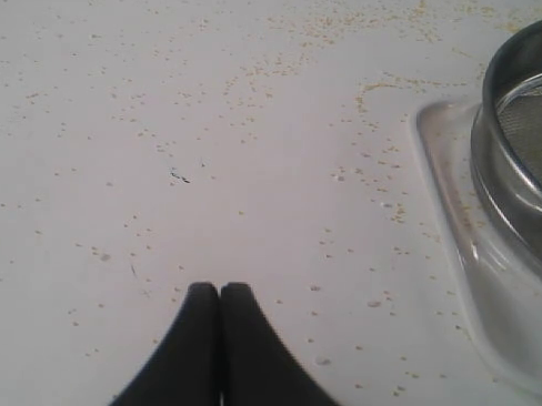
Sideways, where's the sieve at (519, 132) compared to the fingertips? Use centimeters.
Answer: About 18 centimeters right, I think.
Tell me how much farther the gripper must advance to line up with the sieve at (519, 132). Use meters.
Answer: 0.22 meters from the fingertips.
